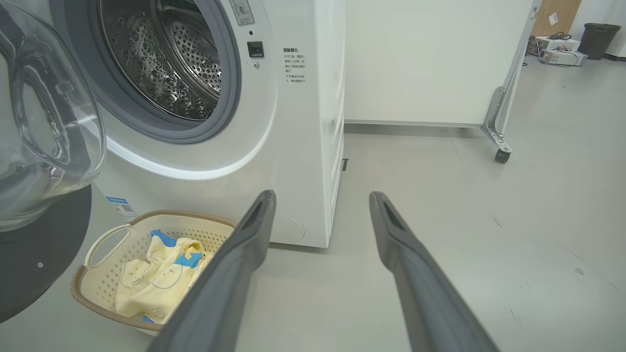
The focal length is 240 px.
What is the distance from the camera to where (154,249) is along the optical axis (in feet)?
1.527

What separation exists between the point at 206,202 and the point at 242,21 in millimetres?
354

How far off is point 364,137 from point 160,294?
2.793ft

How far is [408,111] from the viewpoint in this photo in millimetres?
932

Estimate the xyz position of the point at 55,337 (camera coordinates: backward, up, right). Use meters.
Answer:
(-0.444, -0.322, -0.507)

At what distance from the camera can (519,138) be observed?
3.152ft

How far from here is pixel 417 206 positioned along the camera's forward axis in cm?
68.3

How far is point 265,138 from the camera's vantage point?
1.266 feet

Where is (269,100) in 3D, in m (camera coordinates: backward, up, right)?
(-0.358, 0.109, -0.063)

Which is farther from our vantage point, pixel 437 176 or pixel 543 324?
pixel 437 176

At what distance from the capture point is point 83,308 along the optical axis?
48.9cm

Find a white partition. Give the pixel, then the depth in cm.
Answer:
(430,58), 80.9 cm

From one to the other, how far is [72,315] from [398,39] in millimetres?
1118

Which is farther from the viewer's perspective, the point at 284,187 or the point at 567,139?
the point at 567,139

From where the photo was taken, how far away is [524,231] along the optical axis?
1.941 feet

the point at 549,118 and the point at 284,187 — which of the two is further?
the point at 549,118

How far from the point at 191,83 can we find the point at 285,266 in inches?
19.90

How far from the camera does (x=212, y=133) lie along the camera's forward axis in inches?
16.36
